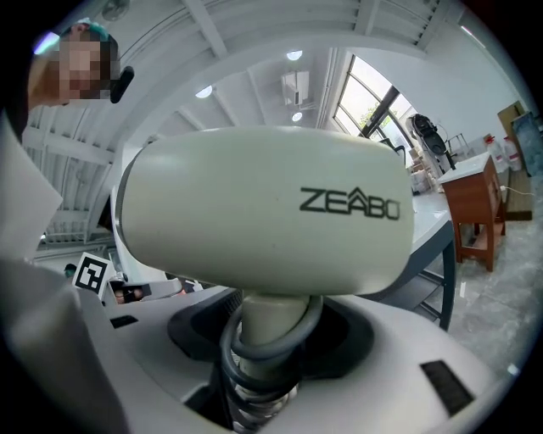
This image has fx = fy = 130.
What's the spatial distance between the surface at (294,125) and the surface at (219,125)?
14 ft

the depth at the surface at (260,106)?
15 ft

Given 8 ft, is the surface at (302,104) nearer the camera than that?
no

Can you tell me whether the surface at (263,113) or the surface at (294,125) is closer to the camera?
the surface at (263,113)

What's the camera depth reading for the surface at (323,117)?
18 ft

